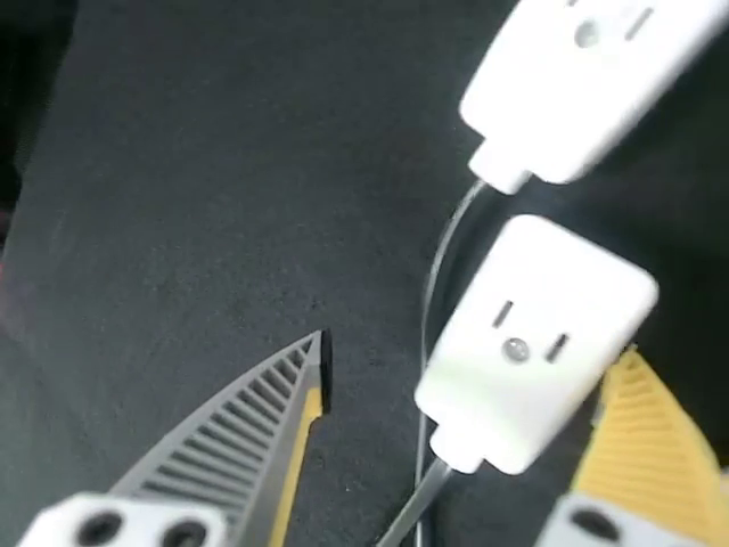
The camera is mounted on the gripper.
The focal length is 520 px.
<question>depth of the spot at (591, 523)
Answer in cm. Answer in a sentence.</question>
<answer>Relative to the camera, the spot at (591, 523) sits at a depth of 7.2cm.</answer>
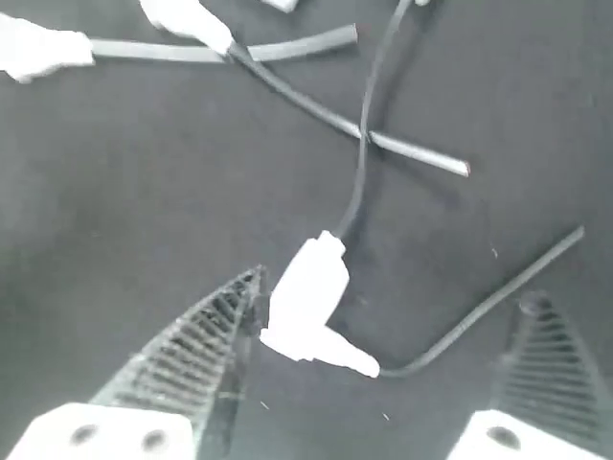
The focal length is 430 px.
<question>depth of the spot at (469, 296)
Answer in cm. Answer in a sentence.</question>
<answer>Relative to the camera, the spot at (469, 296) sits at a depth of 22.2cm.</answer>
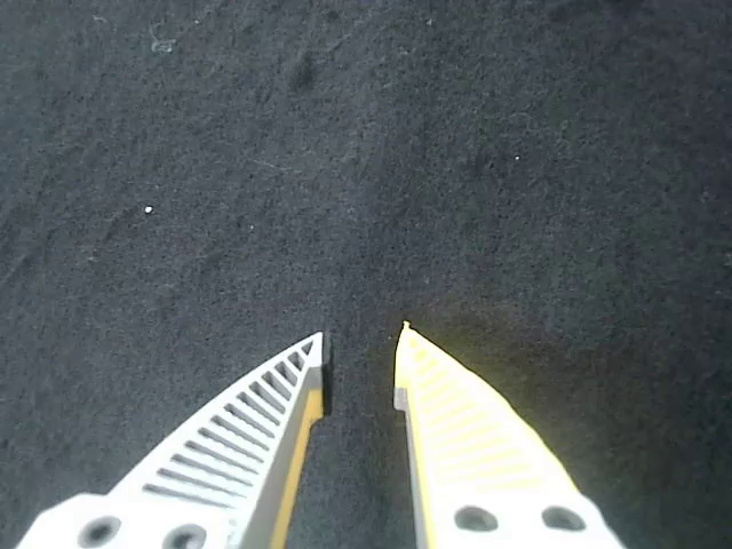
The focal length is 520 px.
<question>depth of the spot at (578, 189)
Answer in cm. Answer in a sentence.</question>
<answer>Relative to the camera, the spot at (578, 189) sits at a depth of 13.3cm.</answer>
